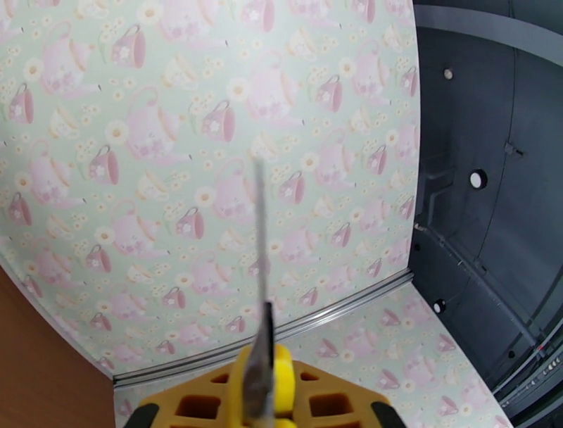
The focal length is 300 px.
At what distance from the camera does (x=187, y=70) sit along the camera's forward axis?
1.289ft

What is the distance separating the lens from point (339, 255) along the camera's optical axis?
71.8 centimetres

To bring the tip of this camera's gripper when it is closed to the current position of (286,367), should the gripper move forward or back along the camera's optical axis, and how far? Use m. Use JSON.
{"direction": "back", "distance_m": 0.021}

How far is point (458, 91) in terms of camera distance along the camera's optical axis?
222.4 cm

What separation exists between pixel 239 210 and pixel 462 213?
10.122 feet

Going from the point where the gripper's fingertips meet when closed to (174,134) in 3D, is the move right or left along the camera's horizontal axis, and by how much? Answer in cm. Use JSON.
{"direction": "left", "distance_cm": 14.7}

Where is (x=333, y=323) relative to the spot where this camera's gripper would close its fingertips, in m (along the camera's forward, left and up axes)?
(0.704, -0.187, -0.239)

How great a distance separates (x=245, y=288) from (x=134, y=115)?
0.444m

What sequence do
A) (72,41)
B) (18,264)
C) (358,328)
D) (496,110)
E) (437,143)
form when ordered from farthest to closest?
1. (437,143)
2. (496,110)
3. (358,328)
4. (18,264)
5. (72,41)

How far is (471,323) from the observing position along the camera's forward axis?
8.664ft

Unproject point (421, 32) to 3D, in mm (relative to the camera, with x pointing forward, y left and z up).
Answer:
(2295, -1659, 2013)

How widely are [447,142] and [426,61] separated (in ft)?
2.987

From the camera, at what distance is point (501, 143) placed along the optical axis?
77.37 inches

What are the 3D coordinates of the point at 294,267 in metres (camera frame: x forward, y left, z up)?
(0.683, -0.065, -0.104)

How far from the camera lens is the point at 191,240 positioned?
1.818 feet

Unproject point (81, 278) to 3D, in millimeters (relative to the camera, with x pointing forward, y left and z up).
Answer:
(508, 377, -115)

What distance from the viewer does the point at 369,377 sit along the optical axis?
2.087ft

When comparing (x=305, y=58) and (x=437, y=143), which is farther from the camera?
(x=437, y=143)

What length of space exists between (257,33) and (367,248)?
57.0 centimetres

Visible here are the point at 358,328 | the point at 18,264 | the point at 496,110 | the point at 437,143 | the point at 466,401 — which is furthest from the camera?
the point at 437,143

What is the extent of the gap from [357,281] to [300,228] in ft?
0.948

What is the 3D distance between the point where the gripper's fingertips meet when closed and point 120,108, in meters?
0.431

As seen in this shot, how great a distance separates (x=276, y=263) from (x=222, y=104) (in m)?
0.363

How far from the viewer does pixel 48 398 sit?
35.7 centimetres

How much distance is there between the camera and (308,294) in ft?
2.477

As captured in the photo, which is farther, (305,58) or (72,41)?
(305,58)

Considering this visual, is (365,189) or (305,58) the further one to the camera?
(365,189)
